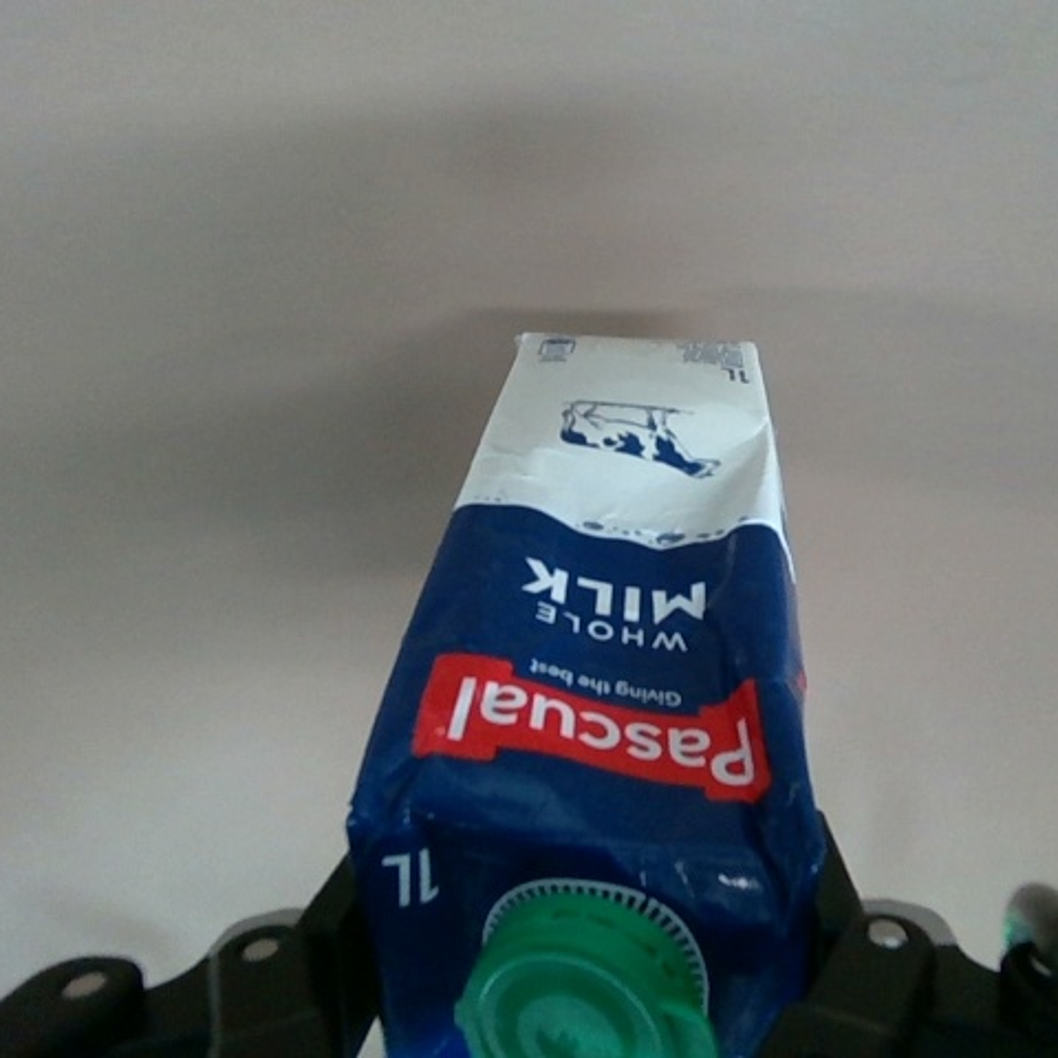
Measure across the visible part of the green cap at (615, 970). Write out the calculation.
True size ≈ 3.0 cm
Opposite edges: (472, 970), (699, 970)
Size in the image = 699 - 472 = 227 px
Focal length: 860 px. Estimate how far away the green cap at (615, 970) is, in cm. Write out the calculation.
Depth = focal length * true size / size in the image = 860 * 3.0 / 227 = 11.4 cm
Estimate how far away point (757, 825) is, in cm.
12.0
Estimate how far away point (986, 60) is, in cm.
29.7
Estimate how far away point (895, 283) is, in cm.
33.9
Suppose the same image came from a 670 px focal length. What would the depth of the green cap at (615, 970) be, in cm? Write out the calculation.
Depth = focal length * true size / size in the image = 670 * 3.0 / 227 = 8.9 cm
